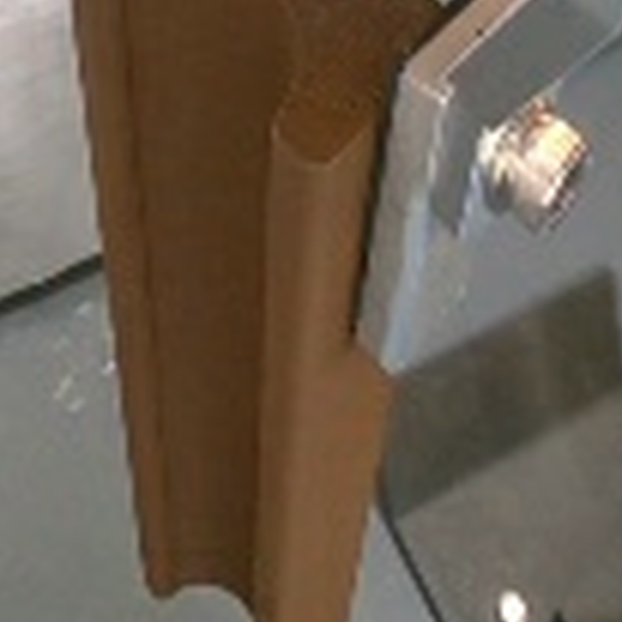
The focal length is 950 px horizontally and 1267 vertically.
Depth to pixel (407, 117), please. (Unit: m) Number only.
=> 0.113
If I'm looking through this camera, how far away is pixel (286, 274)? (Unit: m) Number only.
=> 0.123
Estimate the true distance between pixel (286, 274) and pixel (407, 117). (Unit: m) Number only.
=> 0.022
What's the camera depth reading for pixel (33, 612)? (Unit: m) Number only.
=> 0.347
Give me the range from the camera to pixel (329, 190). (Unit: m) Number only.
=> 0.116
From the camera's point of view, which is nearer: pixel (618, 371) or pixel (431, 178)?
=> pixel (431, 178)
